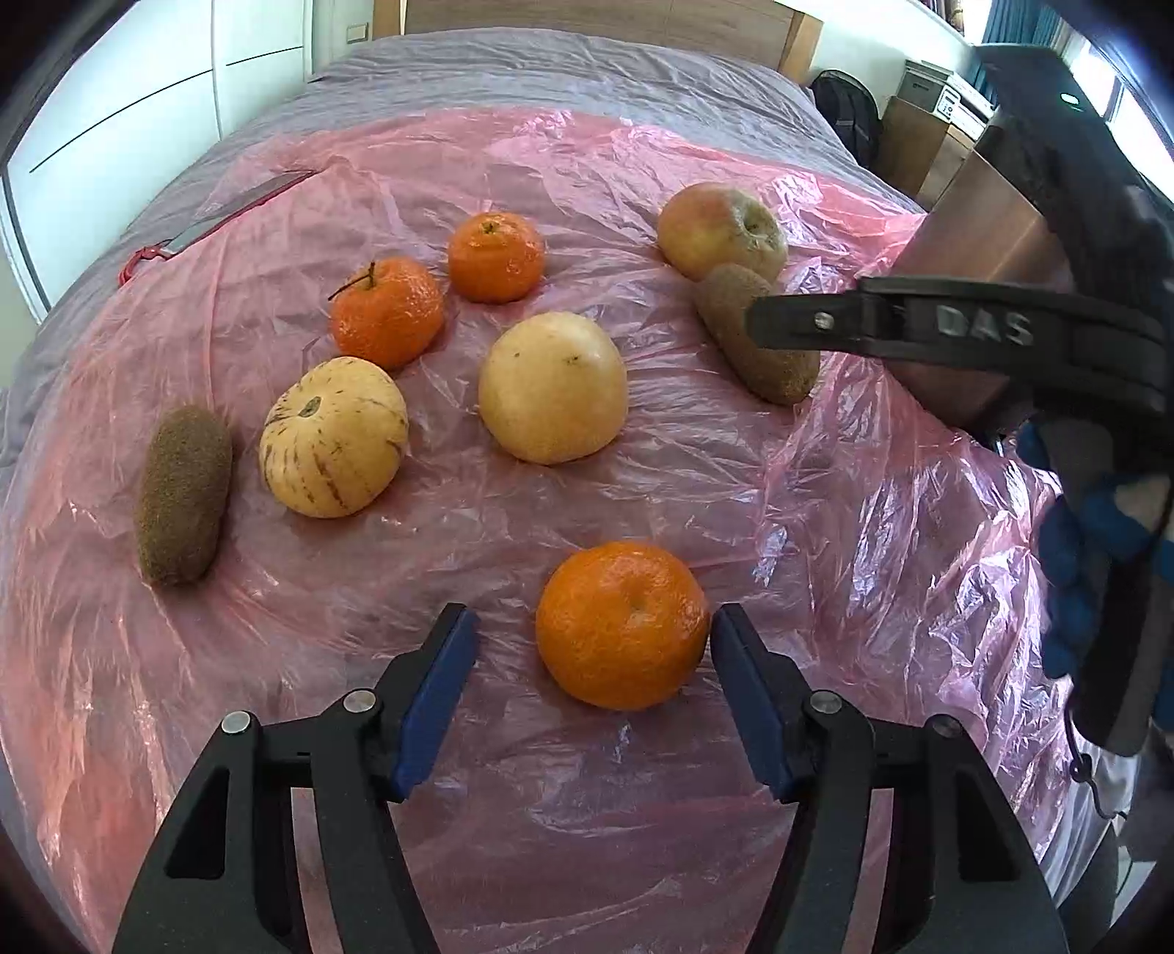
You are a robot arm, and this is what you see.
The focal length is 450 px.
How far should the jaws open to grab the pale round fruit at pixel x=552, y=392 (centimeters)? ~4.8 cm
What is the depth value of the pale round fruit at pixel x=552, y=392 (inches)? ~5.2 in
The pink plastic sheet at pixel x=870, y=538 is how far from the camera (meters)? ~0.142 m
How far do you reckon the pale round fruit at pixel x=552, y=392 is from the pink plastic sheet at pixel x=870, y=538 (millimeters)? ~124 mm
